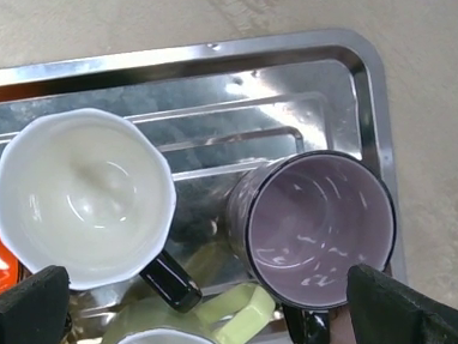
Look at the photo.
Operator: A person stands in front of the camera, facing it. Which of their hands, right or left, is nearer to the purple cup?
Robot: Left.
Operator: If this photo were mirrored horizontally, on which side of the gripper would the purple cup appear, right or left?
Robot: Left.
